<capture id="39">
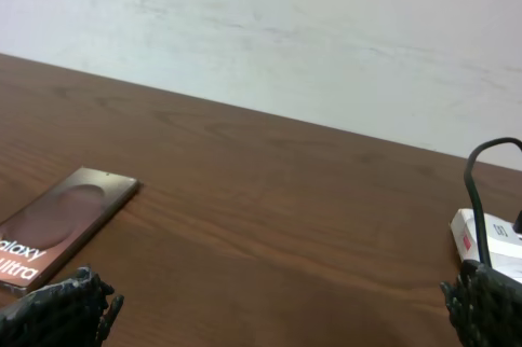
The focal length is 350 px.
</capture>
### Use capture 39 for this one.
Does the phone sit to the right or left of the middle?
Left

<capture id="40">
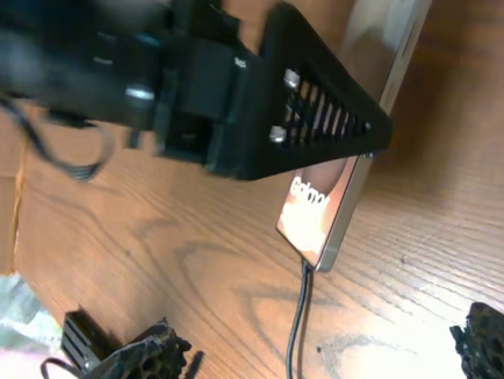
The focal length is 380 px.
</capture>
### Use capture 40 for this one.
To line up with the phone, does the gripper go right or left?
Right

